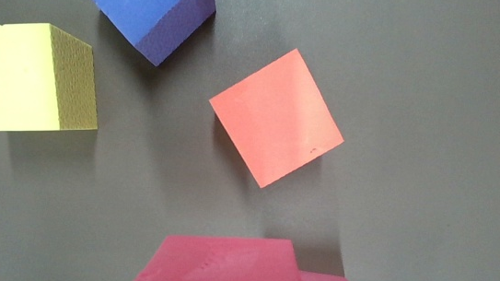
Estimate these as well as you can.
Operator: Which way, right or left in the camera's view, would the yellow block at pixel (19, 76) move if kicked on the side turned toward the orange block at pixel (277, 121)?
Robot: Left.
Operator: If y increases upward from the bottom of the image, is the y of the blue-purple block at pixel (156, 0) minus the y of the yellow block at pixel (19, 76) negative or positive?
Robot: Positive.
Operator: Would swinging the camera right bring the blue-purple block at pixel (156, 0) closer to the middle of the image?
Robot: No.
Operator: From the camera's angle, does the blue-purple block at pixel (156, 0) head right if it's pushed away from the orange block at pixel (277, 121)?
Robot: No.
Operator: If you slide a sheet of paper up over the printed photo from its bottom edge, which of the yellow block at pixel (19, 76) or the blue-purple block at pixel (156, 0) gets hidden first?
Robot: The yellow block.
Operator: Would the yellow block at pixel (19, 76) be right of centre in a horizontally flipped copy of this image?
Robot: Yes.
